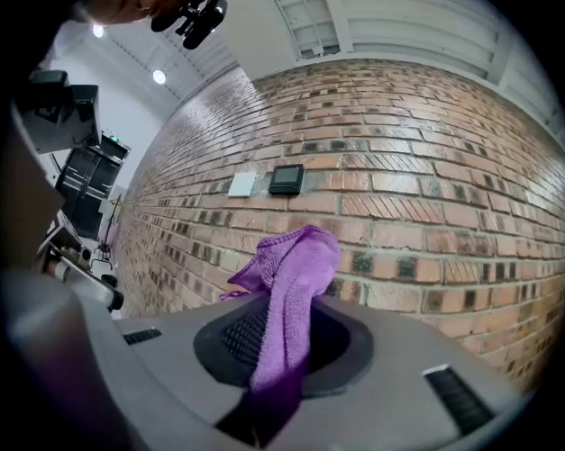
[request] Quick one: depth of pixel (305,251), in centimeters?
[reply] Pixel (305,251) sits about 10.8 cm away.
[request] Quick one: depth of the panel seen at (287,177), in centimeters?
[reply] The panel seen at (287,177) sits about 35.4 cm away.
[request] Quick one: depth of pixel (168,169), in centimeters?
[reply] Pixel (168,169) sits about 88.6 cm away.
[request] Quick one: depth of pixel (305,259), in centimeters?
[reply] Pixel (305,259) sits about 10.5 cm away.
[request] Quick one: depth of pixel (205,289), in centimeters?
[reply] Pixel (205,289) sits about 38.4 cm away.
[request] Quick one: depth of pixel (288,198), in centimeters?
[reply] Pixel (288,198) sits about 34.9 cm away.
